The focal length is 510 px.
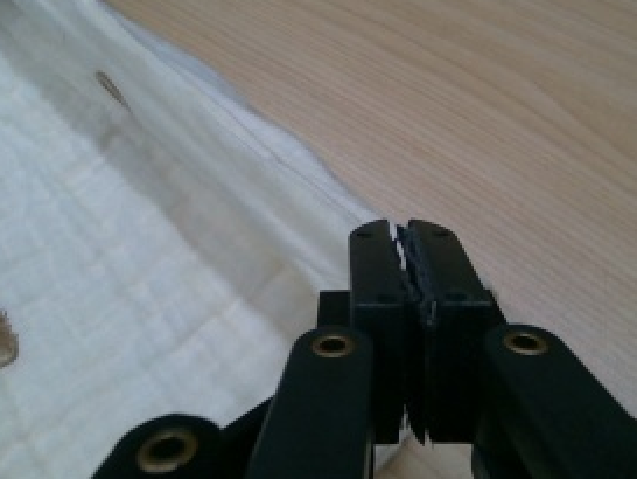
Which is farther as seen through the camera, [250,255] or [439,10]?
[439,10]

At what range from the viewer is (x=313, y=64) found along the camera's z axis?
21.6 centimetres

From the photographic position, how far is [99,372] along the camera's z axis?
0.15 meters

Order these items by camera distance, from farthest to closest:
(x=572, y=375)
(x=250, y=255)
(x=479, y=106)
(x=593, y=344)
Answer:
(x=479, y=106)
(x=250, y=255)
(x=593, y=344)
(x=572, y=375)

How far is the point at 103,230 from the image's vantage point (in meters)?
0.18

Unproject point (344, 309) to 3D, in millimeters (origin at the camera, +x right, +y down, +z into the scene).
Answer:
(4, 12, 86)

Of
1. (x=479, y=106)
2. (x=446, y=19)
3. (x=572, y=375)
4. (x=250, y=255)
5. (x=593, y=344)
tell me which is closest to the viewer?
(x=572, y=375)

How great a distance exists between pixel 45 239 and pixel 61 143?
4.7 cm

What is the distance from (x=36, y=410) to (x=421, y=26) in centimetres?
20.3

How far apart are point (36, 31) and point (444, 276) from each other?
0.26 m

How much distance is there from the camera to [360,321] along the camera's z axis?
2.97 inches

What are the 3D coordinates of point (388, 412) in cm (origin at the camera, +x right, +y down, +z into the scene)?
(1.1, 2.6, 7.6)

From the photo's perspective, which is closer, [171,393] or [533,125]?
[171,393]

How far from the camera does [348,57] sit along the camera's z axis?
21.6 cm

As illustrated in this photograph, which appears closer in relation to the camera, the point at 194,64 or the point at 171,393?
the point at 171,393

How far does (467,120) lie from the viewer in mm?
188

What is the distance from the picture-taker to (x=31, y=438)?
0.14 meters

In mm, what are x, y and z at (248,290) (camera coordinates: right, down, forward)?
(-21, 16, 160)

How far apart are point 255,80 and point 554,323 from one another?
0.491ft

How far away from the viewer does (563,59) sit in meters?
0.20

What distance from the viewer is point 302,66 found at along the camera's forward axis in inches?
8.49

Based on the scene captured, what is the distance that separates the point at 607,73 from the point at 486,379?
178 millimetres

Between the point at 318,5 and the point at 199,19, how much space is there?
0.06 m
